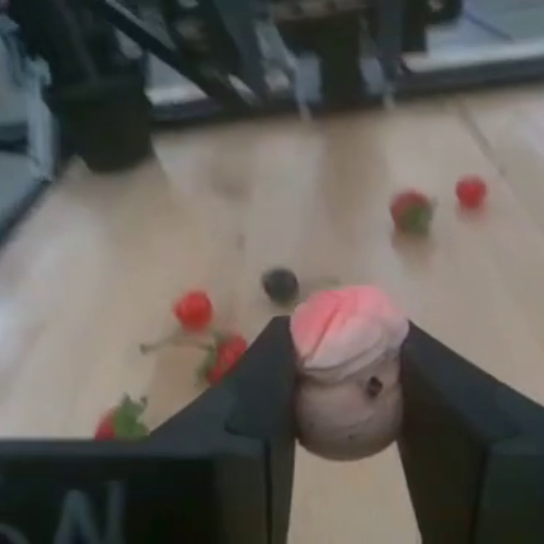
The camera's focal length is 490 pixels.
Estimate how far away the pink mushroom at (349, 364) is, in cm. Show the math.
Physical size ≈ 3.2 cm
Endpoints: (349, 286), (349, 458)
Size in pixels = 458 - 286 = 172 px
Depth = focal length * physical size / size in pixels = 490 * 3.2 / 172 = 9.1 cm
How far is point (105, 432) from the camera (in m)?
0.256
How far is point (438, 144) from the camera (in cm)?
53.0
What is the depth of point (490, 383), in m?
0.073
